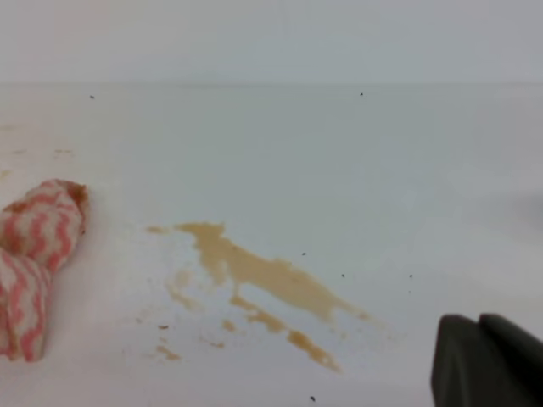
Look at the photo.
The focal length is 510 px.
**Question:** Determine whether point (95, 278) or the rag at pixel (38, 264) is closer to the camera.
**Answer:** The rag at pixel (38, 264).

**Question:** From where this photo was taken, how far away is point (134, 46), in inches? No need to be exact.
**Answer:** Approximately 22 in.

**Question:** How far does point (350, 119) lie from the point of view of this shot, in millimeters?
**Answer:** Approximately 582 mm.

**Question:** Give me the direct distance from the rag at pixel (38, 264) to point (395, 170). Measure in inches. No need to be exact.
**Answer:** Approximately 14 in.

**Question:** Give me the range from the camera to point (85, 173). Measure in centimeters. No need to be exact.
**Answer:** Approximately 45 cm.

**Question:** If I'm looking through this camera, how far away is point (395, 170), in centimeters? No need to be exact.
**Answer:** Approximately 51 cm.

